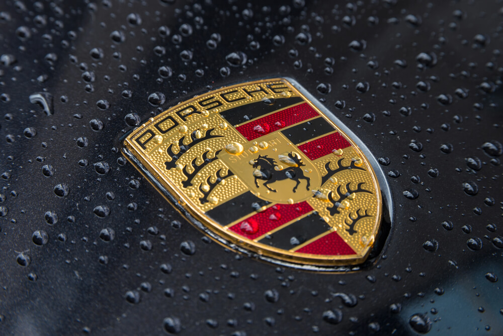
[INFO] Distance (the gold emblem border located at x=232, y=235, the surface at x=297, y=87) (centimeters): 5.8
[INFO] Distance (the surface at x=437, y=280, the surface at x=484, y=39) (centimeters): 8.4
[INFO] camera depth of the gold emblem border (centimeters): 14.9
[INFO] the surface at x=484, y=39 camera distance (centimeters): 18.7
